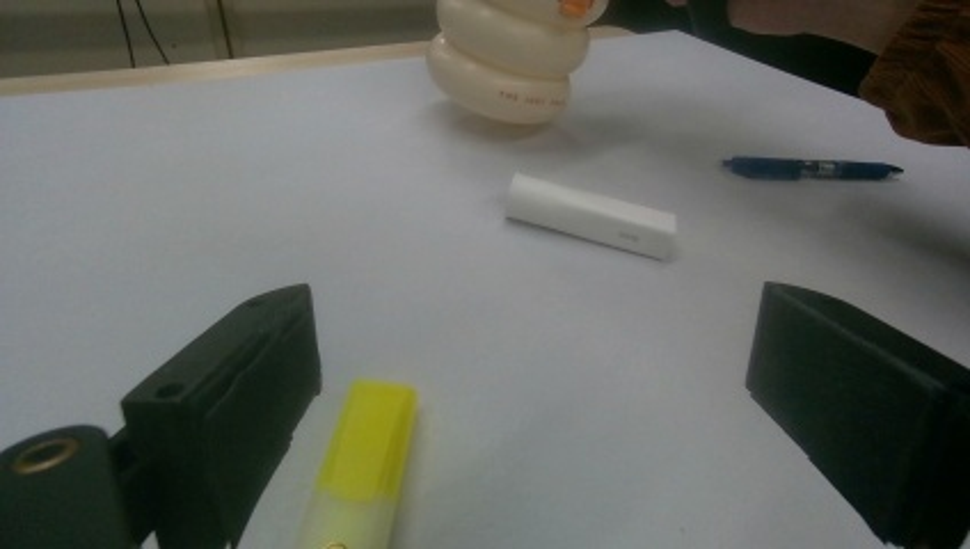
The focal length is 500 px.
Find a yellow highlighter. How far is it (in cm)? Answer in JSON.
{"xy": [348, 520], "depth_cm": 13.4}
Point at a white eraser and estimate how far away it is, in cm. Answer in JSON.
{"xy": [598, 218], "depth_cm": 25.8}
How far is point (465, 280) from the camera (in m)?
0.234
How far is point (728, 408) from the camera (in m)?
0.195
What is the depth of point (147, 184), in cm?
26.3
